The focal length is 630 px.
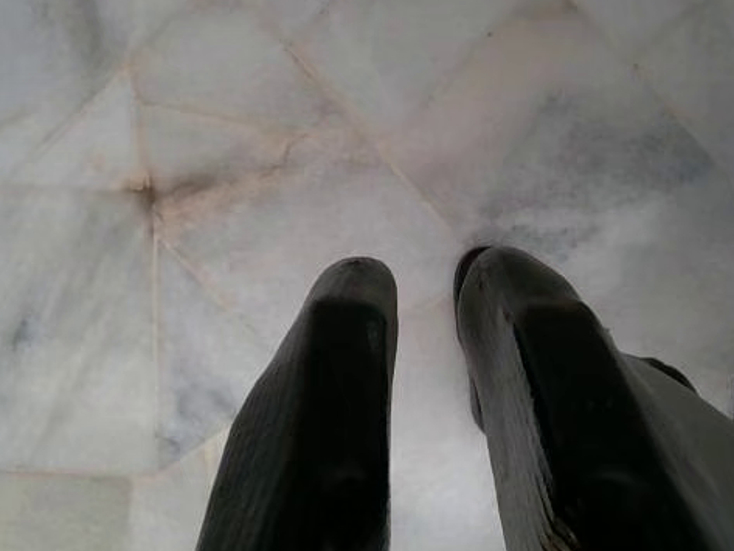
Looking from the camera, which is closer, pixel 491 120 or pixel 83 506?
pixel 491 120

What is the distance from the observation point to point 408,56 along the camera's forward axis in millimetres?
640

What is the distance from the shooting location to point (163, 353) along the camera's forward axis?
0.69 meters

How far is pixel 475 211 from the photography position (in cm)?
64.9

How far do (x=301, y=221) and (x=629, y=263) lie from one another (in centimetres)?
34.2

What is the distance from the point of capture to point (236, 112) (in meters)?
0.66

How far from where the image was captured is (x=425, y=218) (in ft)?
2.15

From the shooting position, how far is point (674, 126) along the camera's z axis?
2.046 feet

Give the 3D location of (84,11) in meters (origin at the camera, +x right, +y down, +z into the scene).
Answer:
(-0.307, -0.287, 0.672)

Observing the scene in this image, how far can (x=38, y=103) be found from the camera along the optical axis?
0.69m

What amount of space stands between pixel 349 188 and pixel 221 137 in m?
0.15

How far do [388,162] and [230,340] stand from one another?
0.26 meters

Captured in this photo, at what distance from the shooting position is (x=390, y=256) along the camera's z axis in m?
0.66

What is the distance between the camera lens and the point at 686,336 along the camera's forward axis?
0.64 m

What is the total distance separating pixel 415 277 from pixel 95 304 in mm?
350

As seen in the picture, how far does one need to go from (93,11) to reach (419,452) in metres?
0.59

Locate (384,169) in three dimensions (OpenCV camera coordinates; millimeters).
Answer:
(17, -111, 654)

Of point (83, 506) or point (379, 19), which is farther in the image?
point (83, 506)

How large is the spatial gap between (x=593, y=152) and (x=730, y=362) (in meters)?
0.26

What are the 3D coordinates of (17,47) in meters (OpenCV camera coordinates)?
(-0.384, -0.251, 0.683)
